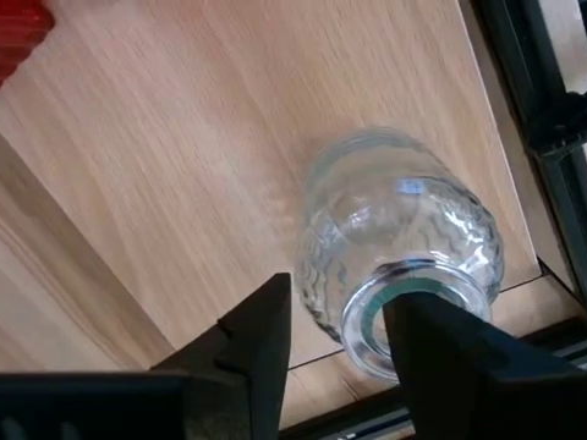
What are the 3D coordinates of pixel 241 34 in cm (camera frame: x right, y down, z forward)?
(-2.0, -7.3, 15.7)

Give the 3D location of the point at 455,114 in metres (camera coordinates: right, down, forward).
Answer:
(0.068, -0.044, 0.164)

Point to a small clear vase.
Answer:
[396, 246]

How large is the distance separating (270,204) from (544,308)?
20.1cm

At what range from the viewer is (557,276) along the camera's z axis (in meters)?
0.245

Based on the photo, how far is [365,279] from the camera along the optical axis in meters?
0.100

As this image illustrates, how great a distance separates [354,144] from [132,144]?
9.7 cm

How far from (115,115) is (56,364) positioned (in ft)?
0.730

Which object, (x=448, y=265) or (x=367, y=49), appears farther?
(x=367, y=49)

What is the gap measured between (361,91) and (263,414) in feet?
0.433

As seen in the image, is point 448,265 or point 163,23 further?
point 163,23

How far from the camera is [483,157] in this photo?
6.71 inches

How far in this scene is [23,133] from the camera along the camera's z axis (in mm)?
177

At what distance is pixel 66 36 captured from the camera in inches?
6.31

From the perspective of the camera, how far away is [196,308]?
213mm

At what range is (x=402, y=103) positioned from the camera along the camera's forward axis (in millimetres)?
164

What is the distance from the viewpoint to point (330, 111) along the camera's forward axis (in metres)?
0.167
